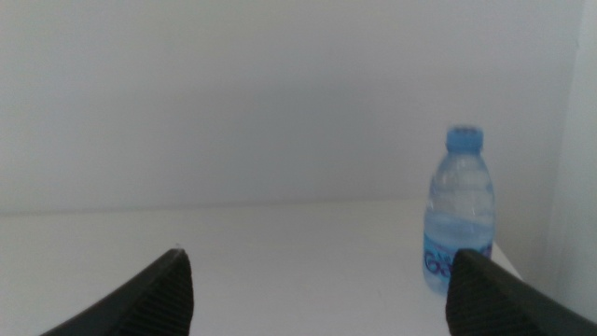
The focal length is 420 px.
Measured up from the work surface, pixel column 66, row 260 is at 0.0 cm.
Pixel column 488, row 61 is 19.0 cm above the work surface.
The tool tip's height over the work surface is 19.6 cm.
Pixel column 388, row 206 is 0.0 cm above the work surface.
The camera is 26.8 cm above the work surface.
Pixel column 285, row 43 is 23.0 cm above the work surface.
